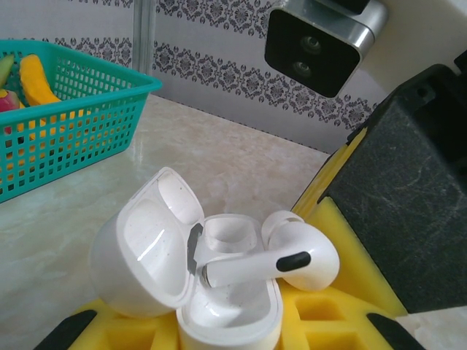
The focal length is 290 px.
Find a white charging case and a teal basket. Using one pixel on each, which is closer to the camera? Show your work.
White charging case: pixel (149, 253), depth ≈ 6.0 cm
Teal basket: pixel (49, 141), depth ≈ 29.1 cm
Depths: 6.0 < 29.1
Answer: white charging case
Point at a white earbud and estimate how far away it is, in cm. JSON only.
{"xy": [300, 255], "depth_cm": 6.6}
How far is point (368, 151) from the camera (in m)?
0.078
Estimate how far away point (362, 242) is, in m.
0.076
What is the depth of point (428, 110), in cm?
8.7
